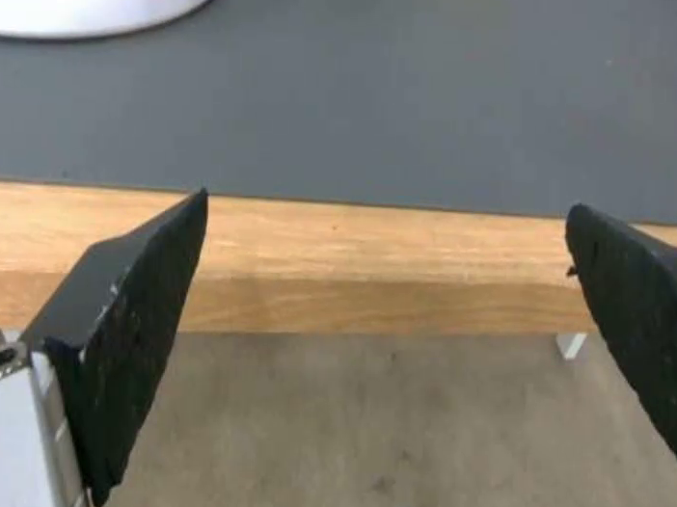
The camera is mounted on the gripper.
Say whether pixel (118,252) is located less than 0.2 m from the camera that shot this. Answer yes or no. Yes
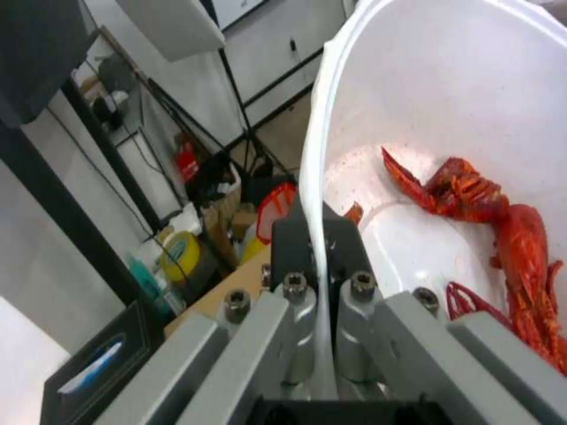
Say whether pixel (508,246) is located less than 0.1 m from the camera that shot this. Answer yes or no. No
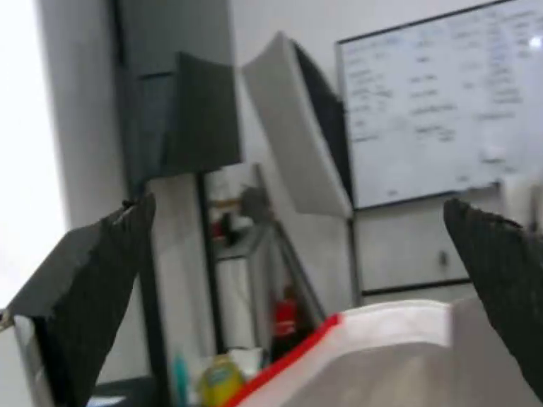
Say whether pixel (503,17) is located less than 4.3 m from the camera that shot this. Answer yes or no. Yes
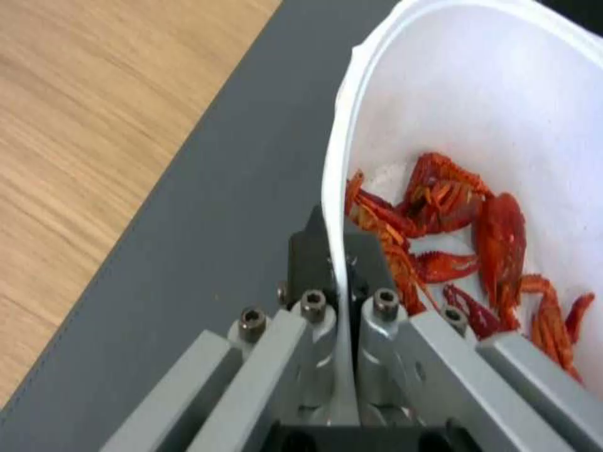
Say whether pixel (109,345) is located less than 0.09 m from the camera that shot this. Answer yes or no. No
